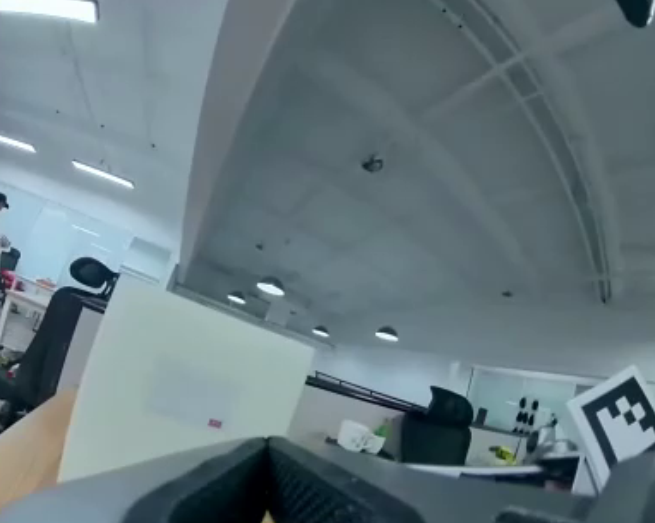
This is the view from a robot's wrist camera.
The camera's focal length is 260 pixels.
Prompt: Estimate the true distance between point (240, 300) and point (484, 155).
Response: Around 5.97m

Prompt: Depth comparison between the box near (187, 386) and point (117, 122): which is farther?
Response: Point (117, 122)

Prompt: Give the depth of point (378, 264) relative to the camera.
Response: Around 5.00m

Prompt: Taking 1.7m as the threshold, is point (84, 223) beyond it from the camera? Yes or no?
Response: Yes

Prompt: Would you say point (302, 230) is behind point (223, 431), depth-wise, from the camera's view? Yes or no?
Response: Yes

